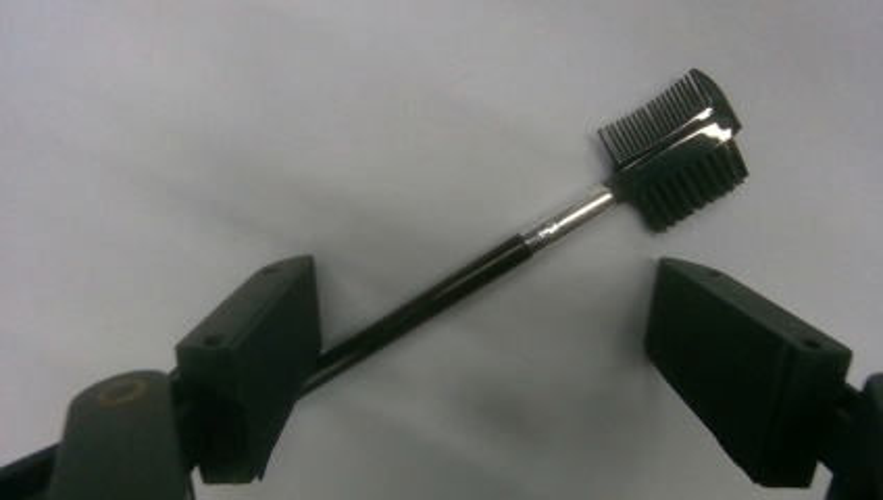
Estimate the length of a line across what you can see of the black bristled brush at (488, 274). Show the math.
Real span ≈ 12.3 cm
Endpoints: (305, 394), (734, 115)
Apparent span = √((734 - 305)² + (394 - 115)²) = 512 px
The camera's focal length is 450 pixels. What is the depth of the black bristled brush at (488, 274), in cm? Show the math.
Distance = focal length × real span / apparent span = 450 × 12.3 / 512 = 10.8 cm
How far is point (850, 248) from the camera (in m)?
0.107
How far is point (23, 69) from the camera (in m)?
0.106
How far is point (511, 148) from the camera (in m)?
0.106
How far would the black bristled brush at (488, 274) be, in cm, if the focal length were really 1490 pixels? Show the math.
Distance = focal length × real span / apparent span = 1490 × 12.3 / 512 = 35.8 cm
